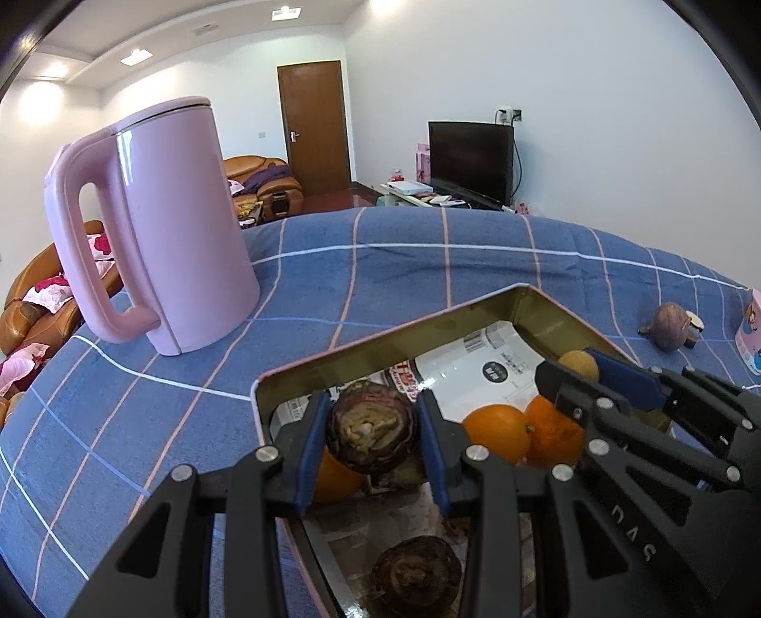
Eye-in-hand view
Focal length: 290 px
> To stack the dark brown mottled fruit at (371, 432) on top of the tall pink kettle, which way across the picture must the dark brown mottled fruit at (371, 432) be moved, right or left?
Left
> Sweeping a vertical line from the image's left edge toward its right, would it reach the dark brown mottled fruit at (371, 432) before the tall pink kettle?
No
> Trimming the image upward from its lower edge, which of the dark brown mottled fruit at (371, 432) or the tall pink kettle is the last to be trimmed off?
The tall pink kettle
